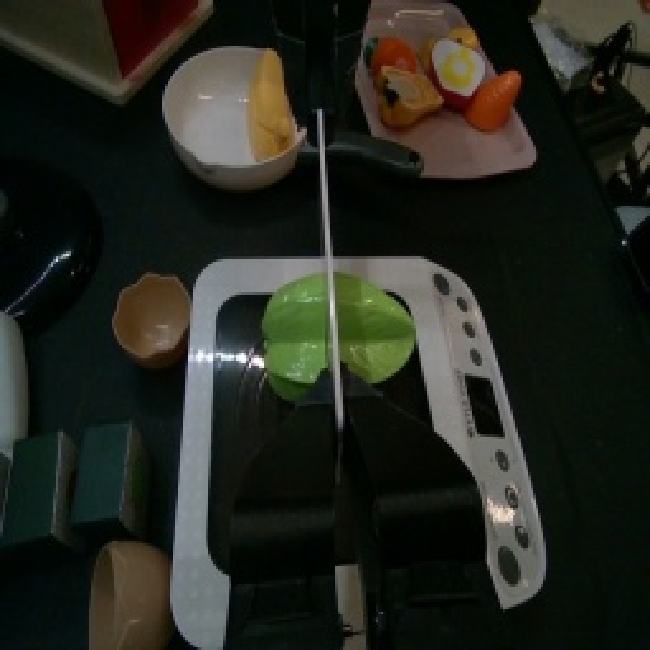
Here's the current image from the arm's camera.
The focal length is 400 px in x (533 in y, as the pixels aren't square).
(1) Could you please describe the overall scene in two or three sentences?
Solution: A black gripper reaches over a dark-covered table towards a green, leafy-looking item on a white-framed, toy-like cooktop with buttons along its right side. Behind it are a white bowl holding a yellow item and a pink tray of colourful toy food. Brown eggshell-like cups and dark green blocks sit on the left.
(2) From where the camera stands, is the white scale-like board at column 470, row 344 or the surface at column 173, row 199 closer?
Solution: The closer one is the white scale-like board at column 470, row 344.
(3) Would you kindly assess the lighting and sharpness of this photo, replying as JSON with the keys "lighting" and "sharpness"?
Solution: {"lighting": "dim, with some bright reflections on shiny surfaces", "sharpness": "somewhat soft, with little fine detail"}
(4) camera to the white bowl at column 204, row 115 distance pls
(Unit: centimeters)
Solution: Close to 30.3 cm.
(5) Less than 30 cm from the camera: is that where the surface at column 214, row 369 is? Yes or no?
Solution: Yes
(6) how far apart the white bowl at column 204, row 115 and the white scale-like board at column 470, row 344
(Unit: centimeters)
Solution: I'd say 23.2 cm.
